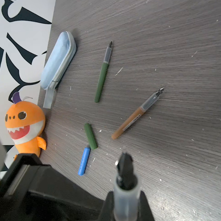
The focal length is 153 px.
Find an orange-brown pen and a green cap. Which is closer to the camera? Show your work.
Orange-brown pen: at (135, 114), depth ≈ 24.7 cm
Green cap: at (90, 136), depth ≈ 32.2 cm
Depths: 24.7 < 32.2
Answer: orange-brown pen
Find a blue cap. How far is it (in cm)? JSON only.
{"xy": [84, 161], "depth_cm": 32.8}
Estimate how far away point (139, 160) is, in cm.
24.2
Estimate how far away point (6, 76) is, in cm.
56.8
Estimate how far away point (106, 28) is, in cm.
34.9
